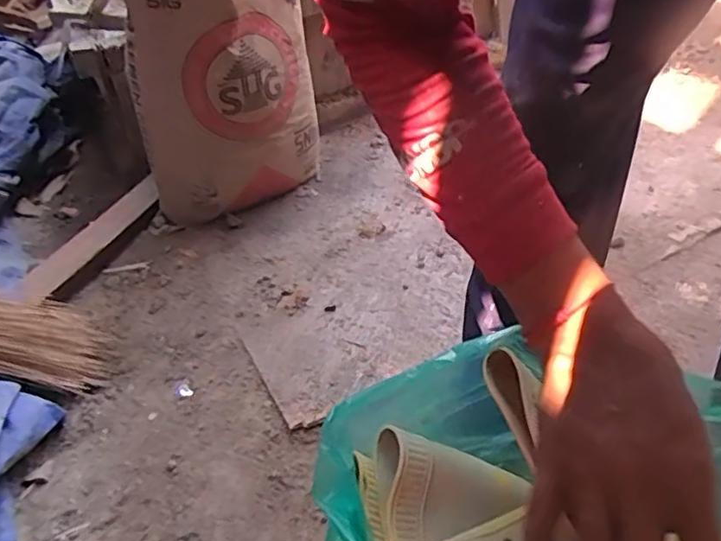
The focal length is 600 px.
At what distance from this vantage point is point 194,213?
4.023ft

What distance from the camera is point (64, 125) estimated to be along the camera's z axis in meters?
1.439

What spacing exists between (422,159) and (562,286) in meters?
0.110

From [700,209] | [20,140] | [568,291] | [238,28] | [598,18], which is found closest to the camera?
[568,291]

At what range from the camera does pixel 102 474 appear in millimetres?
833

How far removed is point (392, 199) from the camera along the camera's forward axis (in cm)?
124.1

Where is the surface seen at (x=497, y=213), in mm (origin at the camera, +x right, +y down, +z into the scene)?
(78, -33, 330)

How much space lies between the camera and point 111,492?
2.677 ft

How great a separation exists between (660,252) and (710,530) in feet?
2.830

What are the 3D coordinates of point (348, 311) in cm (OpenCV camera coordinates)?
(-1.6, 6.5, 102.0)

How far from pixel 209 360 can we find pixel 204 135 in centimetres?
41.5

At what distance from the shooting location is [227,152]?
45.04 inches

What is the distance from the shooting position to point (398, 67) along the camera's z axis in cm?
32.8

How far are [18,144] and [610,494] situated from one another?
139.2cm

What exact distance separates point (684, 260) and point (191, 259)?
2.958 feet

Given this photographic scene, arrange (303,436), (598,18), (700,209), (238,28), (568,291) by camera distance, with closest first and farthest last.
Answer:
1. (568,291)
2. (598,18)
3. (303,436)
4. (238,28)
5. (700,209)

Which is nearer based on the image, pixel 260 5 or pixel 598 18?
pixel 598 18

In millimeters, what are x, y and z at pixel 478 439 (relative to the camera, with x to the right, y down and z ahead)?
(108, 150, 544)

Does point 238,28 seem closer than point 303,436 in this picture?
No

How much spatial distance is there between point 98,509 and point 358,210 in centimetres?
68.5

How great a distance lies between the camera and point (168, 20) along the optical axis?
982 millimetres

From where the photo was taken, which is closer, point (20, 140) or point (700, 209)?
point (700, 209)

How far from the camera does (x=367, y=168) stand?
4.338ft
